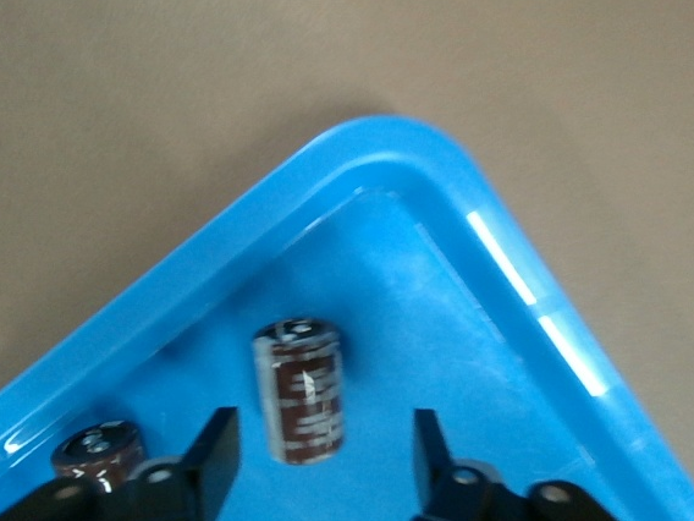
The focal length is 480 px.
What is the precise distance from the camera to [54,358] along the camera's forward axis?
15.3cm

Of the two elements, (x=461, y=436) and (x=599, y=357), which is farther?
(x=461, y=436)

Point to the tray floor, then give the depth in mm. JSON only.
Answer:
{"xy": [390, 275], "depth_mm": 180}

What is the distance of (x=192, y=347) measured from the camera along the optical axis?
183 mm

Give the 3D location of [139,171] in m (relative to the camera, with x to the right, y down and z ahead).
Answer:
(-0.076, -0.032, 0.174)

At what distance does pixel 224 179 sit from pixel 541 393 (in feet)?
0.490

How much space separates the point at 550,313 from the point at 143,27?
0.169m

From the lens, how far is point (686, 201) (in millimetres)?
182

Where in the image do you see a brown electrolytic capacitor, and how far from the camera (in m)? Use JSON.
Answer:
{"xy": [302, 390], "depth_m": 0.171}

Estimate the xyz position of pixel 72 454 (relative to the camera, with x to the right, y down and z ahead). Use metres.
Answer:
(-0.101, 0.071, 0.173)

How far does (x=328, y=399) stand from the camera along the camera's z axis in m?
0.176

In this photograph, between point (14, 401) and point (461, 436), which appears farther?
point (461, 436)

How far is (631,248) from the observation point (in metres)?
0.185

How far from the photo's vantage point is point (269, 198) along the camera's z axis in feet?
0.478

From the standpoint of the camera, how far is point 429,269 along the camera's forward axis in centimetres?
17.9

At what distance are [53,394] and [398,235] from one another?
129 millimetres

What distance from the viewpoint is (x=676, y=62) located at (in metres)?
0.172

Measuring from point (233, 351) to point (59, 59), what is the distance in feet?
0.397

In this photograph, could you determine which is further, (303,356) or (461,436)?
(461,436)
